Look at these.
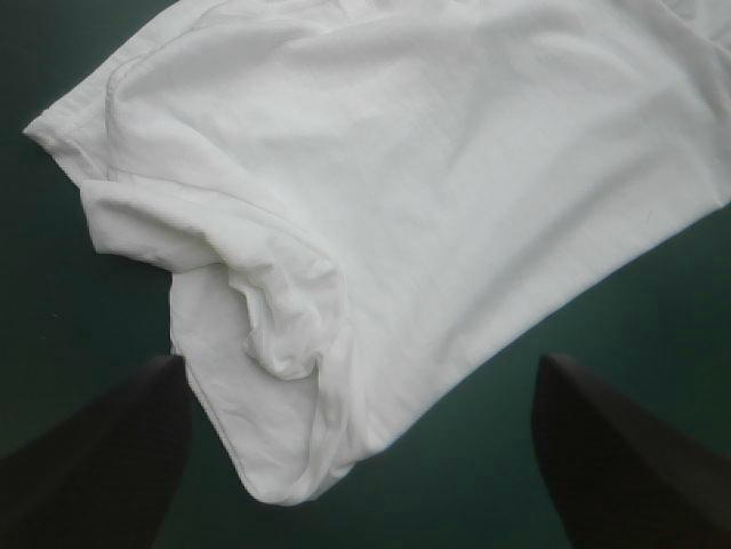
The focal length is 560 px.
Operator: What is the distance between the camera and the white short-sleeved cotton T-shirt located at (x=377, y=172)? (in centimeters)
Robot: 35.2
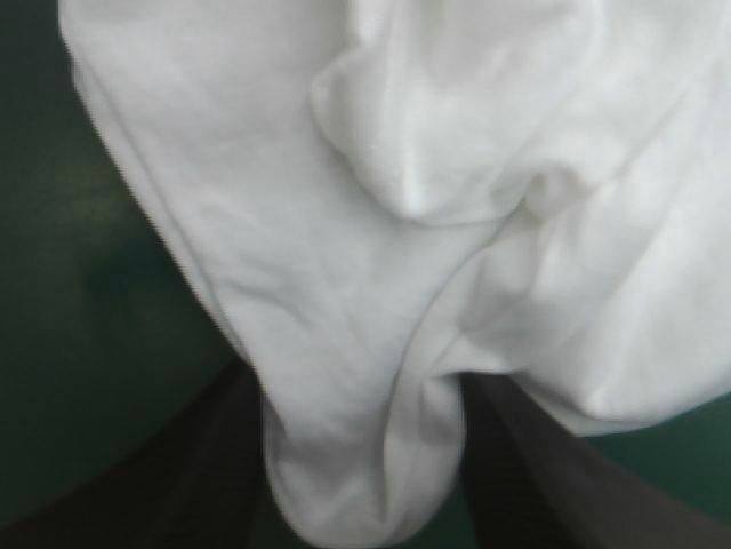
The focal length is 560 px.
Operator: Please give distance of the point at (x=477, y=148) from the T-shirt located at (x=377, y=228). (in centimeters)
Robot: 2.4
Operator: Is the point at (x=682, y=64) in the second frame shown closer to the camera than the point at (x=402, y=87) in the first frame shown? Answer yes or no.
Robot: Yes.
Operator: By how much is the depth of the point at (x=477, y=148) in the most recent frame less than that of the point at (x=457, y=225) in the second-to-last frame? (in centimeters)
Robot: 26.2
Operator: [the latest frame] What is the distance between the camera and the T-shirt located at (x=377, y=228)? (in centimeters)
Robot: 10.5
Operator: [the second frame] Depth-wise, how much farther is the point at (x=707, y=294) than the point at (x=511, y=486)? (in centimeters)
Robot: 2.9
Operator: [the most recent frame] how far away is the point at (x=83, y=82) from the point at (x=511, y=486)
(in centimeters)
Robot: 9.0
